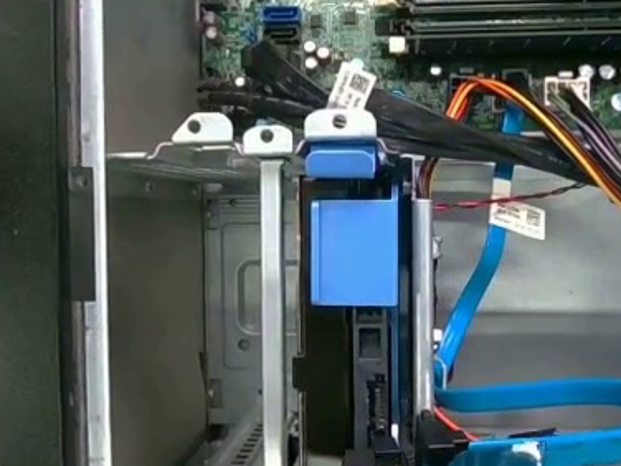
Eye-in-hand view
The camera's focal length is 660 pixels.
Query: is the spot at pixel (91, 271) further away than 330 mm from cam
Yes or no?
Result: no
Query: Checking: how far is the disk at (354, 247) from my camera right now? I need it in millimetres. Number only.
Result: 162
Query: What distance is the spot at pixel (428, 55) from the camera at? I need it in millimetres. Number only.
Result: 290
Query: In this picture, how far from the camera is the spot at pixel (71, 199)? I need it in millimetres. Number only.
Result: 159
